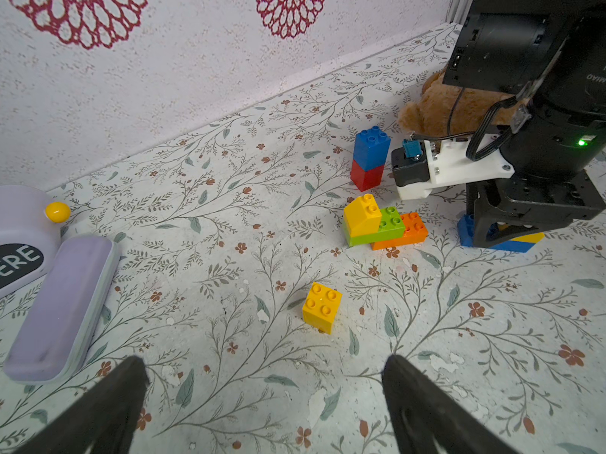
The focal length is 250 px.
The yellow brick @ (324, 298) is how far from the camera? Round it. Reply in plain English. Answer: Maybe 26 cm.
Check whether the width of the yellow brick @ (324, 298) is under 2 cm. Yes or no? Answer: No
Where along the depth axis is the lime green brick @ (390, 226), counting from the camera? Round it. Reply in plain English. Answer: I'd say 29 cm.
